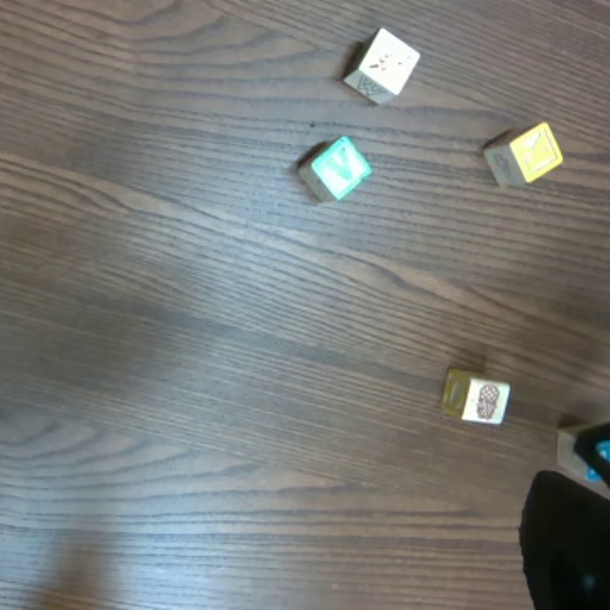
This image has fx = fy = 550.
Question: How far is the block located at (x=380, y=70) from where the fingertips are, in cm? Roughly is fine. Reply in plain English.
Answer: From the fingertips, the distance to the block located at (x=380, y=70) comes to 32 centimetres.

